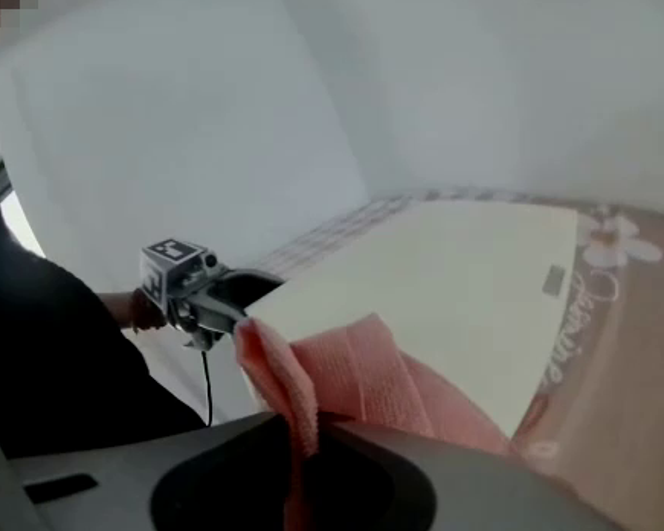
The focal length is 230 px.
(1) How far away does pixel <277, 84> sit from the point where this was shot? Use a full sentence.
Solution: The camera sees pixel <277, 84> at a depth of 67.3 cm.
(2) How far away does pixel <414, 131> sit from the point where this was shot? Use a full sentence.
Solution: The camera sees pixel <414, 131> at a depth of 61.1 cm.
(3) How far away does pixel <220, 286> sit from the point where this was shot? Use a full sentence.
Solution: The camera sees pixel <220, 286> at a depth of 28.2 cm.
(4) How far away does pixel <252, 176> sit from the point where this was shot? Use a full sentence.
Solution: The camera sees pixel <252, 176> at a depth of 68.2 cm.
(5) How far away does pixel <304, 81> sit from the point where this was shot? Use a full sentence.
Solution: The camera sees pixel <304, 81> at a depth of 71.6 cm.
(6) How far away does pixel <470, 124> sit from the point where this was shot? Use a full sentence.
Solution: The camera sees pixel <470, 124> at a depth of 47.7 cm.
